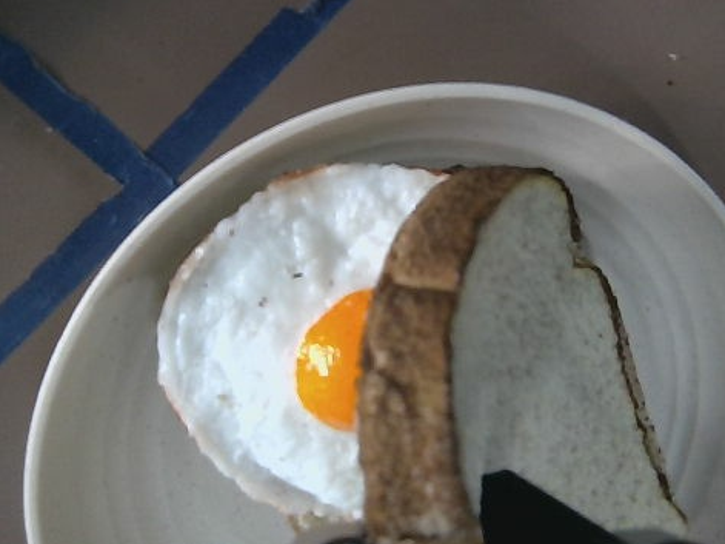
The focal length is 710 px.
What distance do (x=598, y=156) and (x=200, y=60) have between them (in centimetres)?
10.0

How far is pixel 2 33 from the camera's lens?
158 millimetres

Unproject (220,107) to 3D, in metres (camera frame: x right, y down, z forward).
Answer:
(-0.034, -0.040, 0.172)

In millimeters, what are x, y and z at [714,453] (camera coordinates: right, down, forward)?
(106, 55, 213)

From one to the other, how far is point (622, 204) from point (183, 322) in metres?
0.116

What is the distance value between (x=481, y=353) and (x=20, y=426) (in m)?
0.123

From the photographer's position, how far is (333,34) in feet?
0.563

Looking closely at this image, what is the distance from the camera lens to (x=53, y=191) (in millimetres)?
170

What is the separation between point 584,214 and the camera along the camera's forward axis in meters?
0.190

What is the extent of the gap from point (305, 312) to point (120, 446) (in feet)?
0.201

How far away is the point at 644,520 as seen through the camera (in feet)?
0.573

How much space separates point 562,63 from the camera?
0.606ft

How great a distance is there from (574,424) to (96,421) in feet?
0.364

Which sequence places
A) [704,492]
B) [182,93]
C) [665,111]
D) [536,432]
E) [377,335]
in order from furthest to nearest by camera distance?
[704,492], [665,111], [182,93], [536,432], [377,335]

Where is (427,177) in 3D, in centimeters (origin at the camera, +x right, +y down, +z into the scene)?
(1.5, -2.2, 16.3)

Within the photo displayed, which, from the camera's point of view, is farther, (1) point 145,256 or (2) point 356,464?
(2) point 356,464

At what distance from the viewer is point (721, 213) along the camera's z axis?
7.02 inches

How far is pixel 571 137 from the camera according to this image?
0.171 meters

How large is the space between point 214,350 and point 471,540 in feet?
0.254

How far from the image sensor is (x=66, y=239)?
0.572ft

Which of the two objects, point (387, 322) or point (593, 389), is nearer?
point (387, 322)

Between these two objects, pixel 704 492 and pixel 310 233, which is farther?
pixel 704 492

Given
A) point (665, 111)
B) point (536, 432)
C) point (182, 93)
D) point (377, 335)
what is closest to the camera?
point (377, 335)
